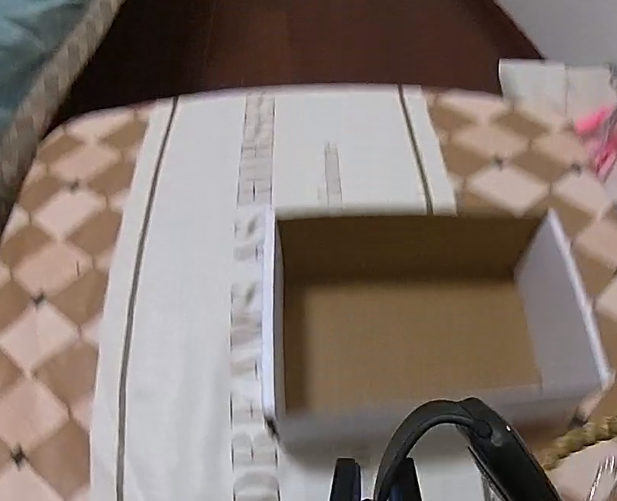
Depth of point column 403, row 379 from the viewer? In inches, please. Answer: 11.2 inches or so.
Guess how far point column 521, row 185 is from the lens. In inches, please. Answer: The depth is 15.3 inches.
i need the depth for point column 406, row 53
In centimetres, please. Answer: The depth is 135.1 centimetres.
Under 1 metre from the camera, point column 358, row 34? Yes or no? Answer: No
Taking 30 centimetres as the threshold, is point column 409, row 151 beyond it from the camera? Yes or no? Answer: Yes
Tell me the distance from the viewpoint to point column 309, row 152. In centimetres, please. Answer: Maybe 40.8 centimetres.
